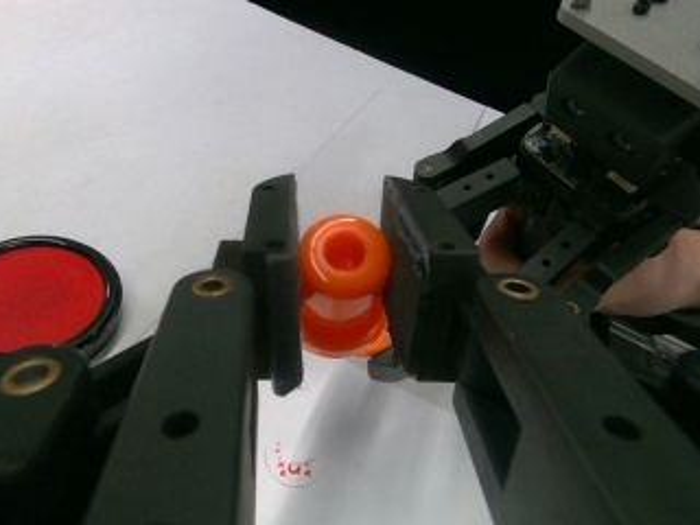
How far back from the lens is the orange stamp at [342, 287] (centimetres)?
~9.6cm
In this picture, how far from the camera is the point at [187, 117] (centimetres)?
~32.0cm
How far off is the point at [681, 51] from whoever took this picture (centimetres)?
~13.3cm
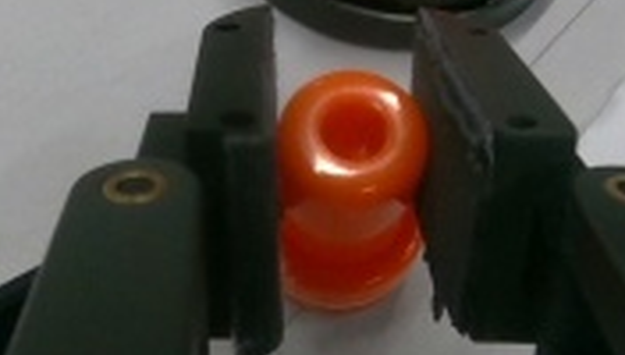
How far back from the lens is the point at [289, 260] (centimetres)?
~10.5cm
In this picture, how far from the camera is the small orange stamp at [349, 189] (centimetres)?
~9.5cm
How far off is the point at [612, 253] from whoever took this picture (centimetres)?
~6.8cm
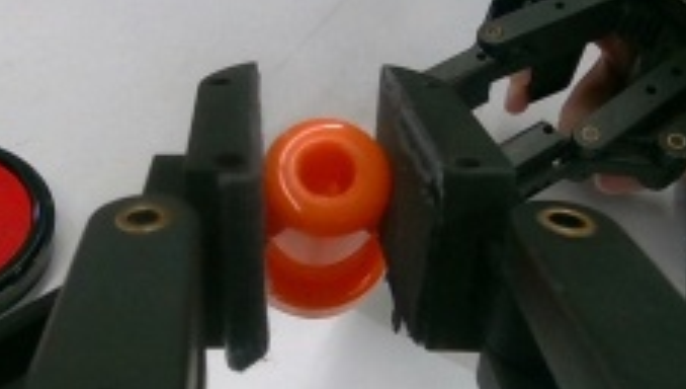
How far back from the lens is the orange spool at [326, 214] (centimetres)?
~9.5cm
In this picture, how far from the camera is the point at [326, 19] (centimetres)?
~34.6cm
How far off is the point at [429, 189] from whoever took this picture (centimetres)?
~8.4cm
